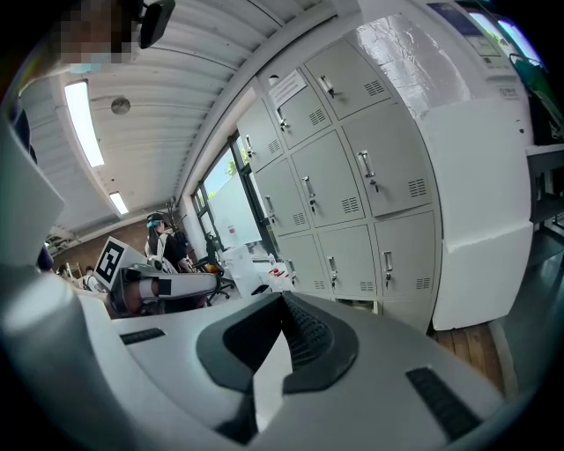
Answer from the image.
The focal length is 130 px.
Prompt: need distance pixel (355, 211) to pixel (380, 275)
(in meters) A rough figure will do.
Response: Approximately 0.34 m

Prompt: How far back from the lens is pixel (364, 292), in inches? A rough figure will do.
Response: Approximately 24 in

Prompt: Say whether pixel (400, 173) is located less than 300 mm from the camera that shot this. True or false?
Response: False

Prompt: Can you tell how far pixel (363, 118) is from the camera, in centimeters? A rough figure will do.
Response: Approximately 41 cm

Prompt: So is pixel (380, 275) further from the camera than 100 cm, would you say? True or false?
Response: False

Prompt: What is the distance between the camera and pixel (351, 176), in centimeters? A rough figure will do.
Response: Approximately 52 cm

